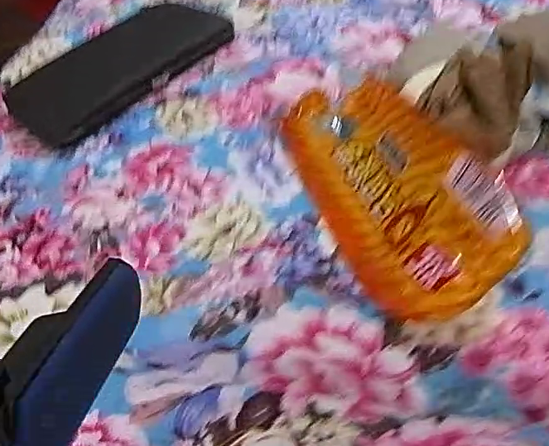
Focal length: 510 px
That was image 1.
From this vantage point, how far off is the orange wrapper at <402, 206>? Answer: about 192 millimetres
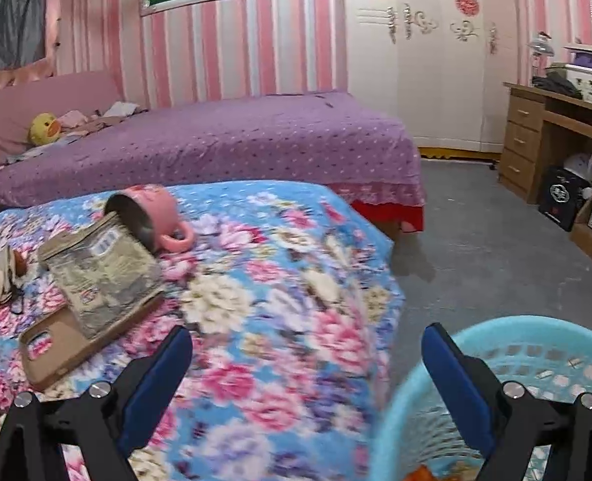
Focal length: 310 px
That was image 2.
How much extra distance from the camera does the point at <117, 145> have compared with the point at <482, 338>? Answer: about 830 millimetres
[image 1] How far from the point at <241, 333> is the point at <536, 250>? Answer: about 121 millimetres
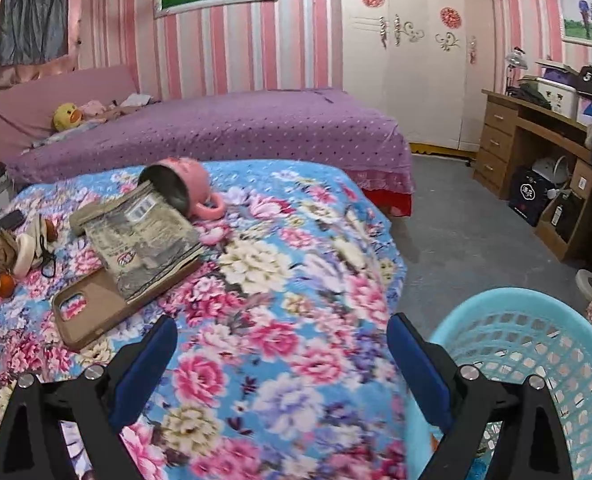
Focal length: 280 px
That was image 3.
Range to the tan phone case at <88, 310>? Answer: about 182 millimetres
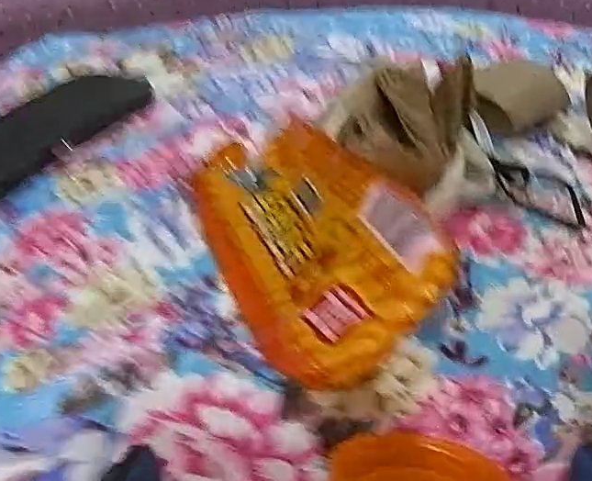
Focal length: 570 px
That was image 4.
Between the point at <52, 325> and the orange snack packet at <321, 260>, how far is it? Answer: about 98 millimetres
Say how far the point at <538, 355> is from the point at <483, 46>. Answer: about 278 millimetres
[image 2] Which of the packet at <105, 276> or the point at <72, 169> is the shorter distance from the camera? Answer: the packet at <105, 276>
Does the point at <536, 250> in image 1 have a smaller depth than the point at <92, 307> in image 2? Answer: yes
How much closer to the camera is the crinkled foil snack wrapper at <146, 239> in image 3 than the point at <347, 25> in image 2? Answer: 1574 millimetres
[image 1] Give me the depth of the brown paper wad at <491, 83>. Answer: about 176 millimetres
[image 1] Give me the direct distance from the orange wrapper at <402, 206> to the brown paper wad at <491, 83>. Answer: about 59 millimetres
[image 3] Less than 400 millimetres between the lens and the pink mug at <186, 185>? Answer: yes
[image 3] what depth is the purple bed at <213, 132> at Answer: about 906 millimetres
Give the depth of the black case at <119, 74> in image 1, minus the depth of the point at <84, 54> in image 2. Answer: -1684 millimetres
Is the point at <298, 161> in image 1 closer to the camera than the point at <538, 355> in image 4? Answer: no
